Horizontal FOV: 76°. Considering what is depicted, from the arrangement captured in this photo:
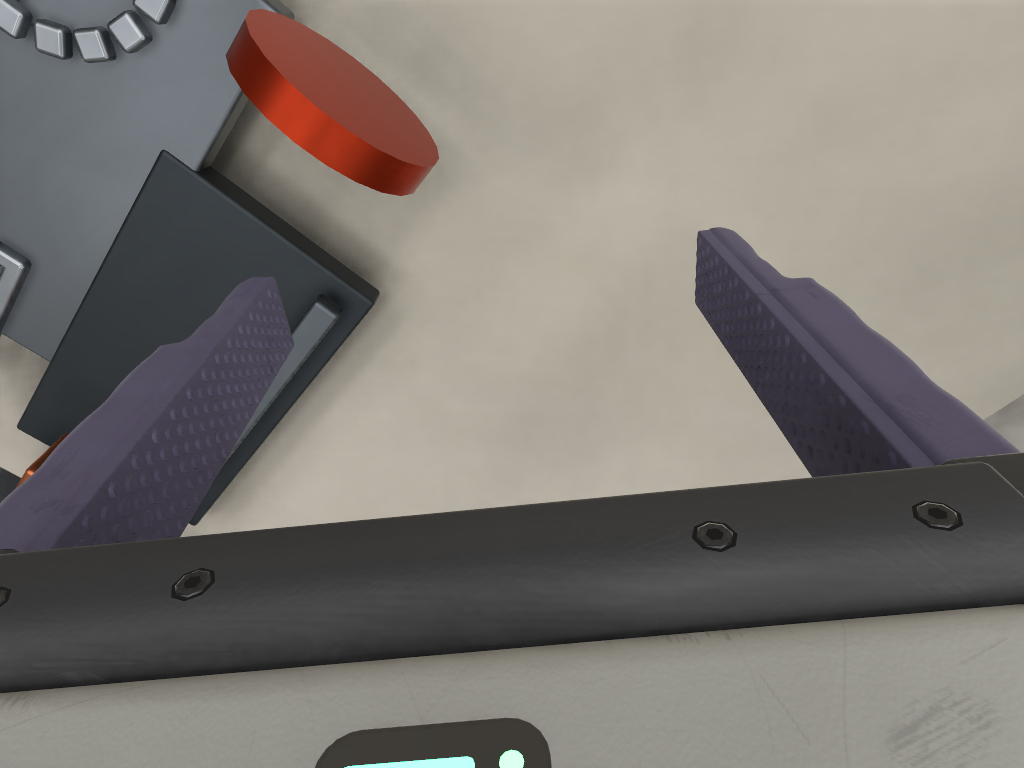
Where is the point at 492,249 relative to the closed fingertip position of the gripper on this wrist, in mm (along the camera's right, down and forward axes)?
(-1, -30, 86)

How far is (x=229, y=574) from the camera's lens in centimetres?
7.5

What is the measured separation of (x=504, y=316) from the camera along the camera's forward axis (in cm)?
30.9

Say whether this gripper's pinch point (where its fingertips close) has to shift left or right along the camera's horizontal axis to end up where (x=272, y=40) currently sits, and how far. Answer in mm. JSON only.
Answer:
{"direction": "left", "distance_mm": 61}

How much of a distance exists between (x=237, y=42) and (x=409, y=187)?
6.1cm

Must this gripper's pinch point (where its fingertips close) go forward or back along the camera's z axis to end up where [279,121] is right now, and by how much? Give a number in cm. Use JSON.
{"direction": "back", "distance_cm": 2.6}

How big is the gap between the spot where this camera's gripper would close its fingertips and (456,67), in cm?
10.5

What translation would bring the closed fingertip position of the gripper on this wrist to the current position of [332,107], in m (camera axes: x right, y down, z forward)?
(-0.043, -0.048, -0.021)

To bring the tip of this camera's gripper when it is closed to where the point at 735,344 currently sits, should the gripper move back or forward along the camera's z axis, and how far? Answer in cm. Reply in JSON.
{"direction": "back", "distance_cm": 3.6}

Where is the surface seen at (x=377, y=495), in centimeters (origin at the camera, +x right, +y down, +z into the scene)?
(-7.6, 6.3, 37.2)

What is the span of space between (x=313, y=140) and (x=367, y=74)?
0.202 feet

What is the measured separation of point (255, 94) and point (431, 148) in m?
0.06

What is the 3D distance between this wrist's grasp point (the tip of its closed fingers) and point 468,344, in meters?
0.11

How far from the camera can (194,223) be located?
0.27 m

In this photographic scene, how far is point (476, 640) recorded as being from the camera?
65 mm

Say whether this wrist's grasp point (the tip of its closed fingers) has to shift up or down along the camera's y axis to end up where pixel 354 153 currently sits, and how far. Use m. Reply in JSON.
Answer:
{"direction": "up", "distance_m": 0.036}

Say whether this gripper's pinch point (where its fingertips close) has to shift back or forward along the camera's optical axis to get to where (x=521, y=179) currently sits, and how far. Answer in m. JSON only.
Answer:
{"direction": "forward", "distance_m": 0.069}

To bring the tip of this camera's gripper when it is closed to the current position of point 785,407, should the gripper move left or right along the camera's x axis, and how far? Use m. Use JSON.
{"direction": "right", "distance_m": 0.065}

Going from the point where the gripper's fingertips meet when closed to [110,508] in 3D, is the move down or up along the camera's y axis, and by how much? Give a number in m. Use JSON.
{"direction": "down", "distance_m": 0.051}

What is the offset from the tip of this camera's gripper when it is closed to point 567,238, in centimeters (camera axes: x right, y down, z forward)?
(3.2, -3.4, 8.1)
